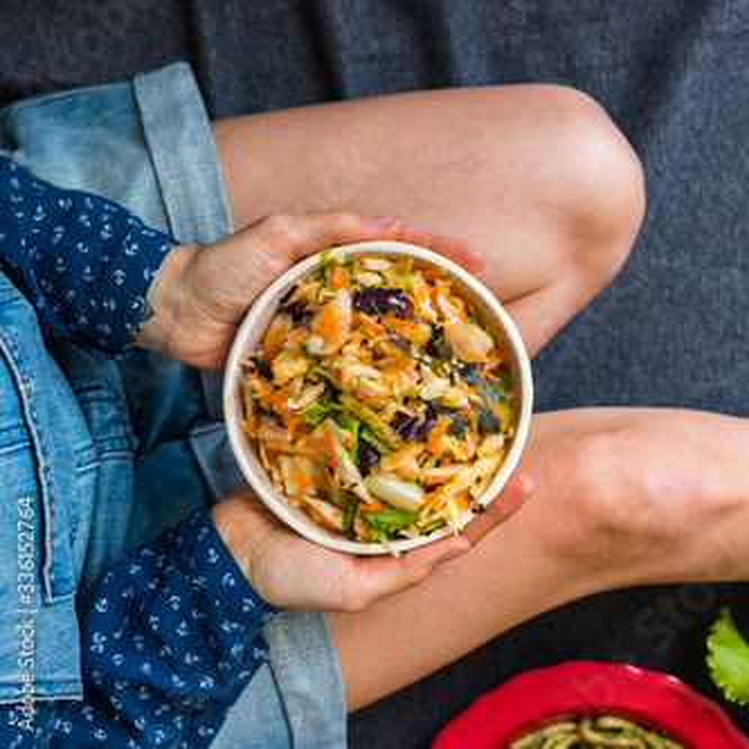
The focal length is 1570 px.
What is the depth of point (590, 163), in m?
0.900
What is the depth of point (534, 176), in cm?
89.7
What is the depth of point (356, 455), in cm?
74.8
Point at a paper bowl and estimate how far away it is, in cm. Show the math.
Pixel: (259, 327)
Endpoints: (235, 450), (513, 325)
Apparent size = √((513 − 235)² + (450 − 325)²) = 305 px
True size ≈ 14.9 cm
Depth = focal length × true size ÷ apparent size = 1570 × 14.9 ÷ 305 = 76.7 cm
